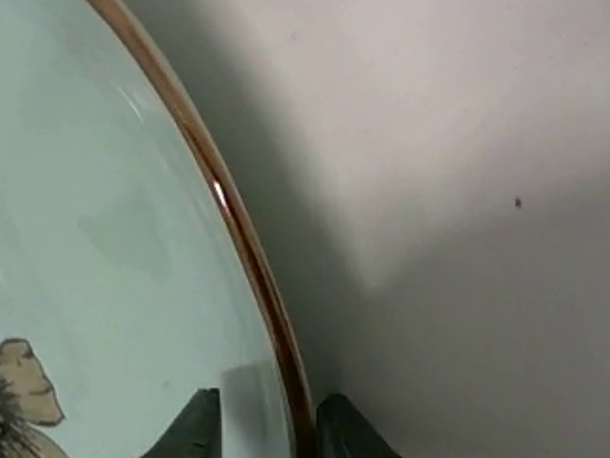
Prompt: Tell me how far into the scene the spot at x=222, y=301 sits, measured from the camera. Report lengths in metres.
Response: ~0.141 metres

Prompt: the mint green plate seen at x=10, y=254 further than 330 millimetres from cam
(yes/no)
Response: no

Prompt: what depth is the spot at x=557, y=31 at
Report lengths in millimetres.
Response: ~97 millimetres

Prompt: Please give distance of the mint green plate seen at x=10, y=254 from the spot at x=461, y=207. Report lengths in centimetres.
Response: ~12.1 centimetres

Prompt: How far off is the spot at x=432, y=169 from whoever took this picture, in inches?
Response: ~4.5 inches

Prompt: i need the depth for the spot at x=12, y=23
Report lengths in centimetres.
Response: ~14.9 centimetres

